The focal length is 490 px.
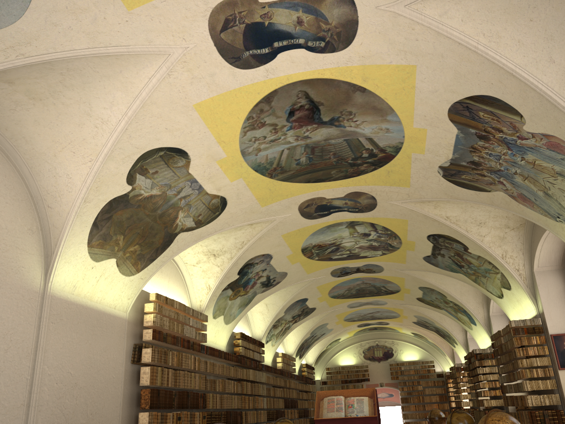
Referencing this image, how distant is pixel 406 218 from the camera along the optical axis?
51.8 feet

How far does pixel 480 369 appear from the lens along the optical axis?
70.6ft

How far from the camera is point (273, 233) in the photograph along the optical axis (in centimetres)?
1629

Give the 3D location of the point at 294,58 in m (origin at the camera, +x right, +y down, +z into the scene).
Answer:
(0.21, -2.94, 8.80)

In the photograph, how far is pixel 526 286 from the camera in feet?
49.7

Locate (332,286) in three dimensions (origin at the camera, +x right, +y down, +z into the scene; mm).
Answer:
(2536, 3264, 24577)

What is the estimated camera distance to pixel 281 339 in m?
27.4

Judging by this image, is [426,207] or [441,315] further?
[441,315]

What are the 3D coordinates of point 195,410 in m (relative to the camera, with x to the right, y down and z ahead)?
(-2.89, 6.24, 16.18)

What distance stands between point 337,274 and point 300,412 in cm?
1227

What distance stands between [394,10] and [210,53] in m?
3.10

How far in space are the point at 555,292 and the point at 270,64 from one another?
11.3 metres

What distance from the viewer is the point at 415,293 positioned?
83.0ft

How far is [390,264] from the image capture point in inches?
834

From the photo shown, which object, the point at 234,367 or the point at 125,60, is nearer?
the point at 125,60

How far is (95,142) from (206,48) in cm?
286

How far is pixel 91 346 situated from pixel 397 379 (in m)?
31.4

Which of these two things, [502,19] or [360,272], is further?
[360,272]

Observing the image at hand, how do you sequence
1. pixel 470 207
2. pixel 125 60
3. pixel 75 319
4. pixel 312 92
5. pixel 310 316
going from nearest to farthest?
pixel 125 60 → pixel 312 92 → pixel 75 319 → pixel 470 207 → pixel 310 316

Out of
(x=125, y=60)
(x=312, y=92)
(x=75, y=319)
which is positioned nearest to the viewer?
(x=125, y=60)

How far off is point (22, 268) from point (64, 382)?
8.27 feet

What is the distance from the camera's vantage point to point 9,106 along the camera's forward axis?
843 centimetres

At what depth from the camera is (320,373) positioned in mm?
40098
